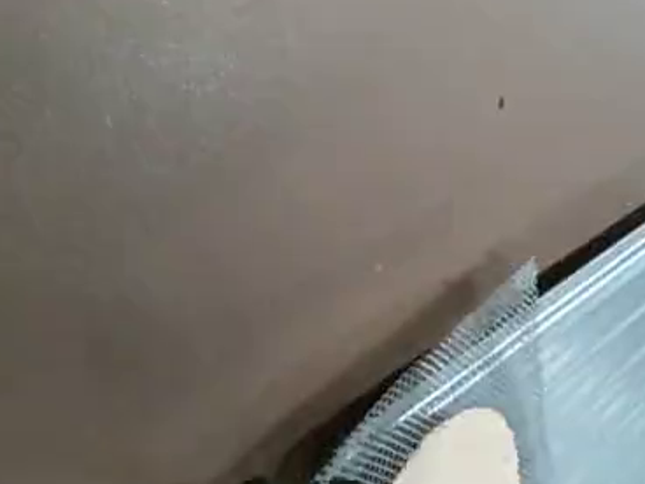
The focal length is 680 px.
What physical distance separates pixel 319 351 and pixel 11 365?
0.079 m

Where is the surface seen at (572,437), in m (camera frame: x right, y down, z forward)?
(0.100, 0.079, 0.265)

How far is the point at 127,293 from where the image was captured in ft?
0.493

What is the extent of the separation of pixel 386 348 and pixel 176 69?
3.87 inches

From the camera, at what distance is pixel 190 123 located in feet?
0.518

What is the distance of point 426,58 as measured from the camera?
204 millimetres

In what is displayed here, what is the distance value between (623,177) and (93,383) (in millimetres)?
226

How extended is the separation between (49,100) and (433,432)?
0.424ft

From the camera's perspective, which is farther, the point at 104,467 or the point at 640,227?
the point at 640,227

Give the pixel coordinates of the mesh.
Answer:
[377,446]

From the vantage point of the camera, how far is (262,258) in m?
0.172

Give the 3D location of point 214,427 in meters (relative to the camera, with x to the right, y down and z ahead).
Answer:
(-0.027, 0.046, 0.166)

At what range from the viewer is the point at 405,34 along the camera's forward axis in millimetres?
198

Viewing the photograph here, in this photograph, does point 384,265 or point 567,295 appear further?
point 567,295

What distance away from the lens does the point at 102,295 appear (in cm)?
14.7

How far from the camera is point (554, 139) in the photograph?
9.72 inches

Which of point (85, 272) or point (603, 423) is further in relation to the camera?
point (603, 423)

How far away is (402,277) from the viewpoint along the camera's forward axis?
203mm
